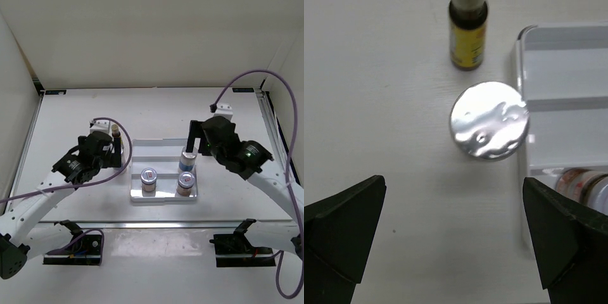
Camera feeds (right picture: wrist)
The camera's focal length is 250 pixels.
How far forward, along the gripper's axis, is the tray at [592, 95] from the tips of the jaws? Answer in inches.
7.0 in
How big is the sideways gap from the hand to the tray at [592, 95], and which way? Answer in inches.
6.8 in right
